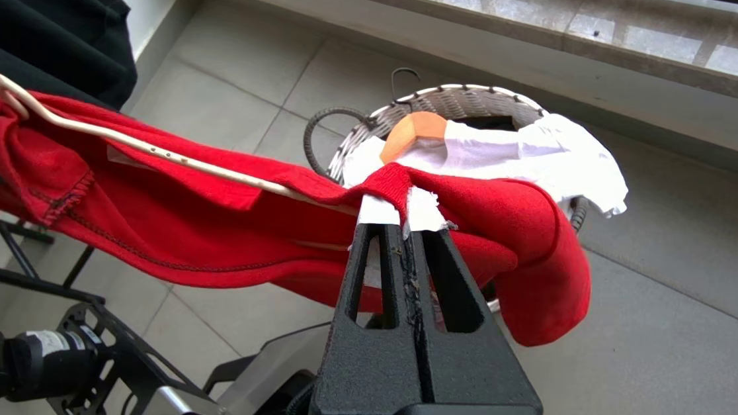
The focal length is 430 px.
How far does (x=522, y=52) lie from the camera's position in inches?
31.54

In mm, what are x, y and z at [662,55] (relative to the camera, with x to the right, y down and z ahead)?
(419, -218, 617)

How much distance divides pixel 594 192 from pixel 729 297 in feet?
1.452

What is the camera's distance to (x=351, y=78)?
3.818 ft

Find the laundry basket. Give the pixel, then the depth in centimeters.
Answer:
[439,98], 68.0 centimeters

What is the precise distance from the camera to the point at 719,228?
76.2 centimetres

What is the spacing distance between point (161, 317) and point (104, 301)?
0.802 feet

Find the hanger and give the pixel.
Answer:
(135,143)

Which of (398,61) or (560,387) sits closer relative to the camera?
(560,387)

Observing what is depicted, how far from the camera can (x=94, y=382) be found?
22.98 inches

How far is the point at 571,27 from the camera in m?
0.680

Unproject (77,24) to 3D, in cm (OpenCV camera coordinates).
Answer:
(-44.8, -28.0, 64.7)

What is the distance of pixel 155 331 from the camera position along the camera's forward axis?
118.5cm

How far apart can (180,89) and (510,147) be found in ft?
4.035

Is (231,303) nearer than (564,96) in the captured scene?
No

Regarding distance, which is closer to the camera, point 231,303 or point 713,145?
point 713,145

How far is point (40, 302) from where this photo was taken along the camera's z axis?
1388 millimetres

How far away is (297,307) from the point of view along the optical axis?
1036 millimetres

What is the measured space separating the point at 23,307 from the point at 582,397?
5.528 feet
